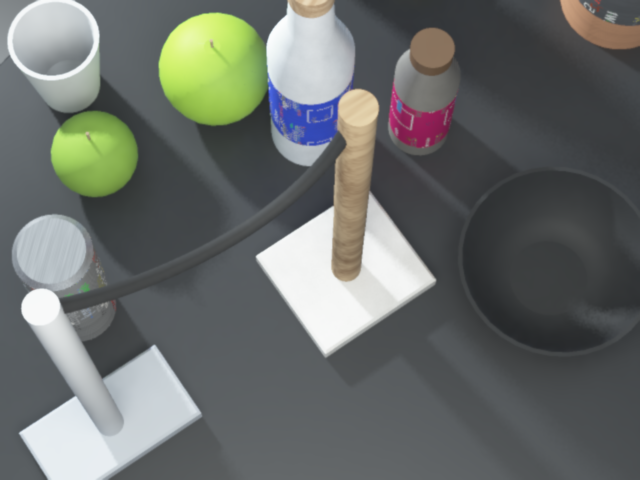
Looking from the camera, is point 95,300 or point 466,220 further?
point 466,220

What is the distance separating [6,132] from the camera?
3.779ft

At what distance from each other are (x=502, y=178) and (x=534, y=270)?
3.04 inches

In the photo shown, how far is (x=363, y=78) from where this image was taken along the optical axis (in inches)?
46.01

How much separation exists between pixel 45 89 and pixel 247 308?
0.218m

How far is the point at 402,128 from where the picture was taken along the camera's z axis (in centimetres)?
111.3

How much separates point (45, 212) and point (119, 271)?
74mm

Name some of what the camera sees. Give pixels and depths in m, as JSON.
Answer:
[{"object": "cup", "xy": [58, 51], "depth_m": 1.155}]

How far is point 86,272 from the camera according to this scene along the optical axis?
98.1 centimetres

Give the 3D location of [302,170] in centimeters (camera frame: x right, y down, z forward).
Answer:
(-1.3, -5.3, 114.4)

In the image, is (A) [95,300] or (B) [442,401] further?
(B) [442,401]

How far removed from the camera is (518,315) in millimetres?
1103

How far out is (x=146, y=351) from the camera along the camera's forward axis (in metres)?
1.083

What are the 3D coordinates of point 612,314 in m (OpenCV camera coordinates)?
(0.212, 0.054, 1.090)

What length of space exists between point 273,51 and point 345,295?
19.4 cm

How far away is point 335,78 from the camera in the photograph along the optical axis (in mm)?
1012

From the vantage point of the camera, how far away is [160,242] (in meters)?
1.124

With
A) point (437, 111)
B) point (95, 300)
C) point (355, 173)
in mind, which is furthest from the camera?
point (437, 111)
